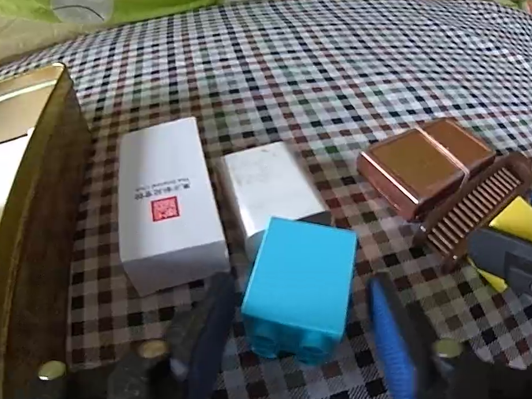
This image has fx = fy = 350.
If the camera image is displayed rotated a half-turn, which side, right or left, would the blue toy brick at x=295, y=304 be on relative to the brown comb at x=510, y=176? Right.
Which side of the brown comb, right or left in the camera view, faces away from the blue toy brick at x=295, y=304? Right.
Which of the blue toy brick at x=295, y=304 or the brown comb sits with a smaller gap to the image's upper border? The brown comb.
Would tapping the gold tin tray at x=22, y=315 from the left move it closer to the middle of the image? Yes.
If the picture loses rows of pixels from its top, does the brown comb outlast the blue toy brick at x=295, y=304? No.
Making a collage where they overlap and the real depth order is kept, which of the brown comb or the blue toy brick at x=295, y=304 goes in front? The blue toy brick.
